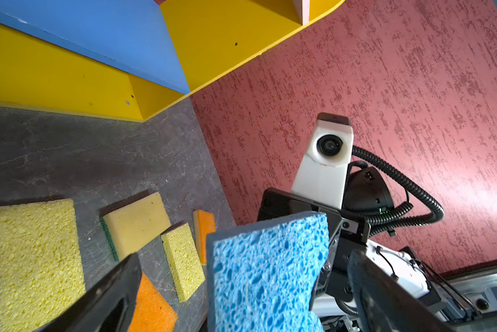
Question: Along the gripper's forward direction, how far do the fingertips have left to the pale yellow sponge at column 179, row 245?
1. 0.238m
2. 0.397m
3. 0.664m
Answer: 1

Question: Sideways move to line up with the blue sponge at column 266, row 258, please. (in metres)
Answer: 0.012m to the right

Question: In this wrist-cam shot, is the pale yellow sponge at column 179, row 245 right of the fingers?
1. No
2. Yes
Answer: 1

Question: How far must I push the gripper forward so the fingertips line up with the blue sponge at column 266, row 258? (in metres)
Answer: 0.007m

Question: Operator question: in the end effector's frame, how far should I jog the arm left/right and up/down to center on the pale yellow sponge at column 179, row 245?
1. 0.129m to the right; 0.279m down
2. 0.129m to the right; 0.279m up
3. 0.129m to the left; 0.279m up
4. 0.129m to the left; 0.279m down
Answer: 4

